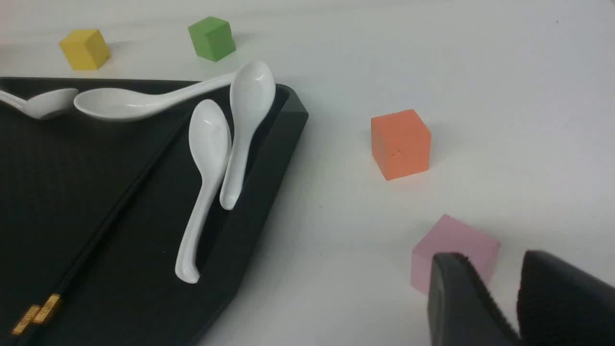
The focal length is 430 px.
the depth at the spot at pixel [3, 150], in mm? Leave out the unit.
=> 446
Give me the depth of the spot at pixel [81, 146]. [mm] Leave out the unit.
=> 424
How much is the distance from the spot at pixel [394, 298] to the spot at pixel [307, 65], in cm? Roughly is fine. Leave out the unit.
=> 29
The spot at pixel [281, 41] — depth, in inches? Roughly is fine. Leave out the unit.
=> 21
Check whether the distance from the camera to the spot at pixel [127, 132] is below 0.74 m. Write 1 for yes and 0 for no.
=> 1
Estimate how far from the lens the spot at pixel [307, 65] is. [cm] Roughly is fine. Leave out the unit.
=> 47
